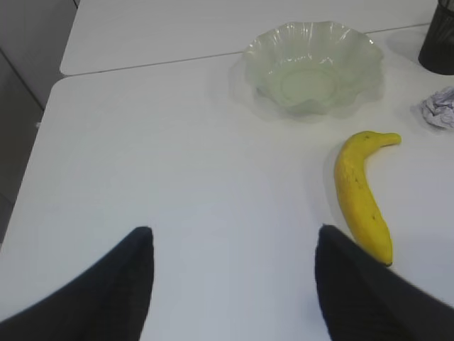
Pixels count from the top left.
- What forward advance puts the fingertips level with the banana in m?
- approximately 0.23 metres
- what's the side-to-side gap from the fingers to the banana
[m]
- 0.15 metres right
